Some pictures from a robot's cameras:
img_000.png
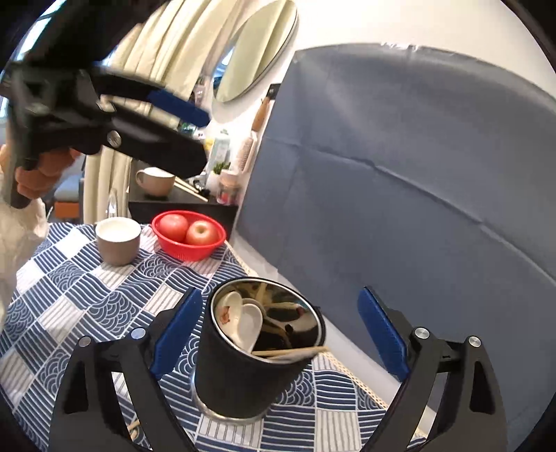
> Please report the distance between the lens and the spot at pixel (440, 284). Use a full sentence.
The z-distance from the camera to the spot at pixel (440, 284) is 25.0 cm.
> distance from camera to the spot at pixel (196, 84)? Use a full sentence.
The spot at pixel (196, 84) is at a depth of 92.7 cm.
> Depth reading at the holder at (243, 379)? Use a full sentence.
From the lens, the holder at (243, 379) is about 13.6 cm away.
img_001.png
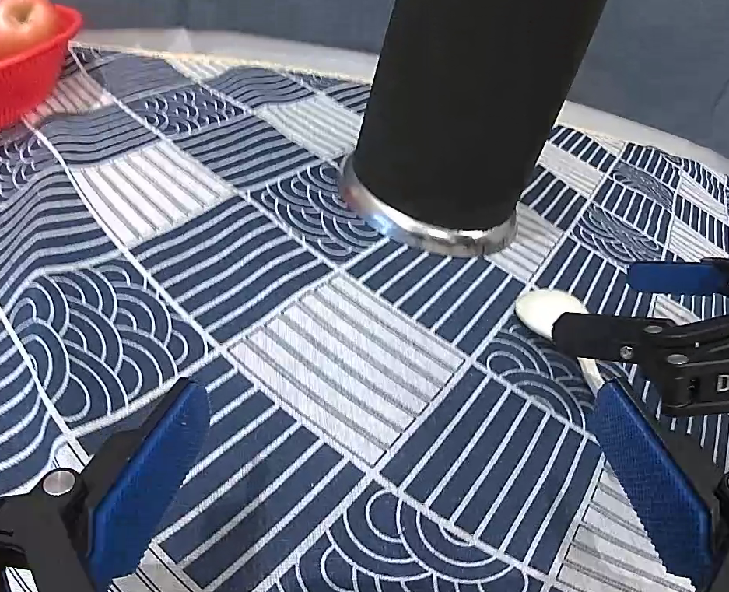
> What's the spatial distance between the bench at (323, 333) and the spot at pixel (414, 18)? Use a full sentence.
distance from the bench at (323, 333) to the spot at pixel (414, 18) is roughly 15.2 cm
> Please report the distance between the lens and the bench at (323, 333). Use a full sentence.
From the lens, the bench at (323, 333) is about 20.4 cm away.
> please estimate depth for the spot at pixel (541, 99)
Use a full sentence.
Along the camera's viewing axis, the spot at pixel (541, 99) is 20.8 cm out.
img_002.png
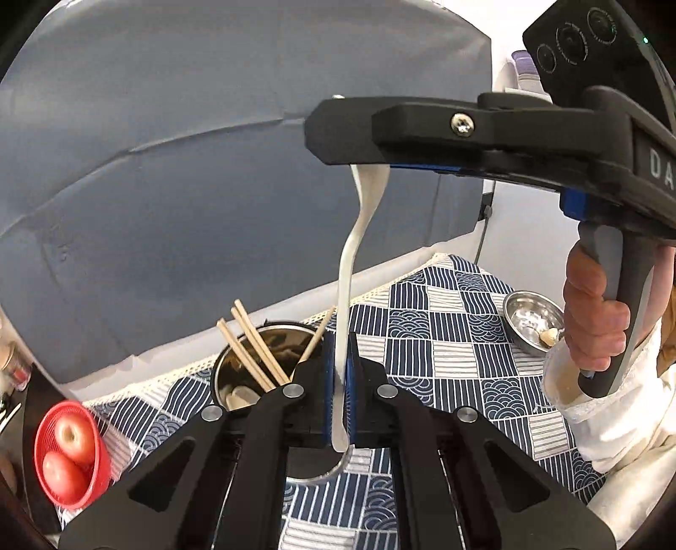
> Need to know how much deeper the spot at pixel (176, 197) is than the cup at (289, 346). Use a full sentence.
From the viewpoint, the spot at pixel (176, 197) is farther than the cup at (289, 346) by approximately 6.0 cm.
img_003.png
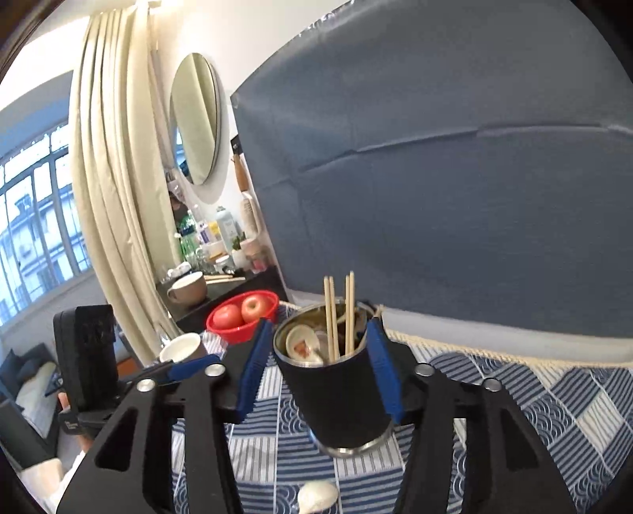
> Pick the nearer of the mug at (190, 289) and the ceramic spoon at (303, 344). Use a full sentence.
Comparing the mug at (190, 289) and the ceramic spoon at (303, 344), the smaller distance from the camera belongs to the ceramic spoon.
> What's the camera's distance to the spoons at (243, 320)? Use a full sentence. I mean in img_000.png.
Seen from the camera, the spoons at (243, 320) lie at a depth of 21.4 cm.
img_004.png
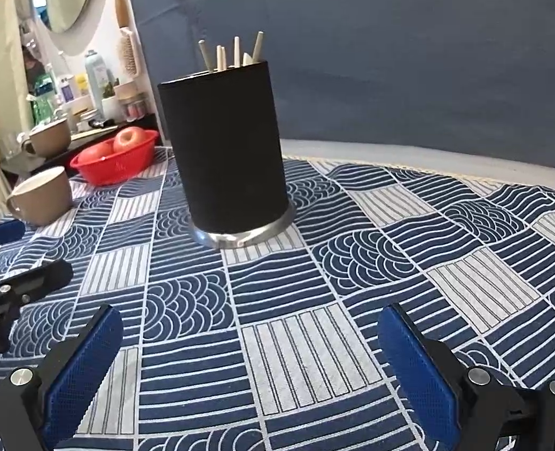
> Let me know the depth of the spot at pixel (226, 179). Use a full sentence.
In camera coordinates, the spot at pixel (226, 179) has a depth of 28.7 cm.
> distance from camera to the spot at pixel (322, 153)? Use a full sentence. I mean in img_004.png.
The spot at pixel (322, 153) is at a depth of 50.9 cm.
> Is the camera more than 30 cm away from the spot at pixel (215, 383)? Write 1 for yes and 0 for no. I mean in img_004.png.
0
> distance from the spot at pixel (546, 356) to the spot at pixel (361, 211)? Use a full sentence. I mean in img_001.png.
The actual distance between the spot at pixel (546, 356) and the spot at pixel (361, 211) is close to 12.8 cm.
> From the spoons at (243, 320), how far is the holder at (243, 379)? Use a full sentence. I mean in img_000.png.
The distance of the spoons at (243, 320) from the holder at (243, 379) is about 8.2 cm.
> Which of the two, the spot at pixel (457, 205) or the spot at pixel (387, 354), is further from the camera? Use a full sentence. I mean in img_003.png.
Ranking the spot at pixel (457, 205) and the spot at pixel (387, 354) by depth, the farther comes out as the spot at pixel (457, 205).
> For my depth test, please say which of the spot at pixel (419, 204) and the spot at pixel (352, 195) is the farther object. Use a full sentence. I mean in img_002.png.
Between the spot at pixel (419, 204) and the spot at pixel (352, 195), the one lying at greater depth is the spot at pixel (419, 204).
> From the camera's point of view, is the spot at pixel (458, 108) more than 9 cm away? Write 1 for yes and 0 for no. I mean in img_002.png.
0
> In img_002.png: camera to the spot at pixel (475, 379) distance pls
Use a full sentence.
The spot at pixel (475, 379) is at a depth of 32.8 cm.
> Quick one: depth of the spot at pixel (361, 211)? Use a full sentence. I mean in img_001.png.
The camera sees the spot at pixel (361, 211) at a depth of 26.6 cm.
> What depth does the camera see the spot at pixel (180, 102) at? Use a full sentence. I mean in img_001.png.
By my estimate, the spot at pixel (180, 102) is 31.8 cm from the camera.
